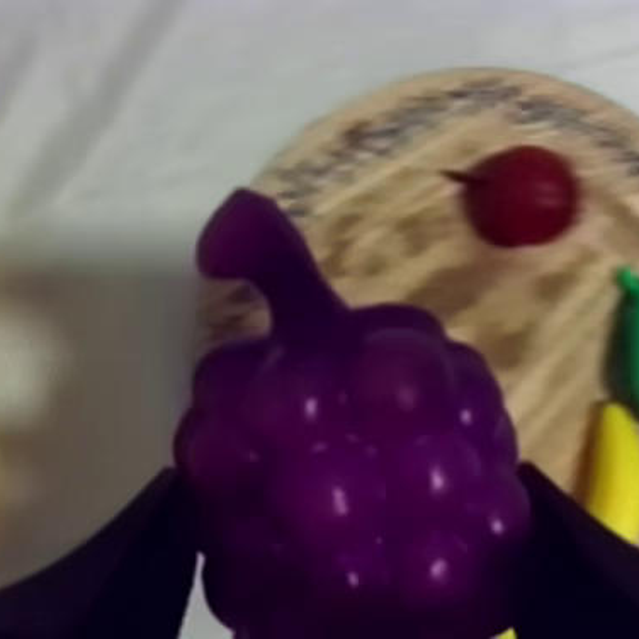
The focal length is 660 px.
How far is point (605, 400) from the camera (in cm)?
34.7
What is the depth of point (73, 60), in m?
0.35
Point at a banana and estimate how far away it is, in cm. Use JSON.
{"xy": [619, 473], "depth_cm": 32.5}
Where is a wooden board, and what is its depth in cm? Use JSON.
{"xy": [524, 299], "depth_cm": 34.9}
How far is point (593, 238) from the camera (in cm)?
34.9
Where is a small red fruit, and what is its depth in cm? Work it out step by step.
Pixel: (524, 191)
Endpoints: (502, 151), (536, 244)
Size in pixels = √((536 − 502)² + (244 − 151)²) = 99 px
True size ≈ 5.1 cm
Distance from the camera = focal length × true size ÷ size in pixels = 660 × 5.1 ÷ 99 = 34.0 cm
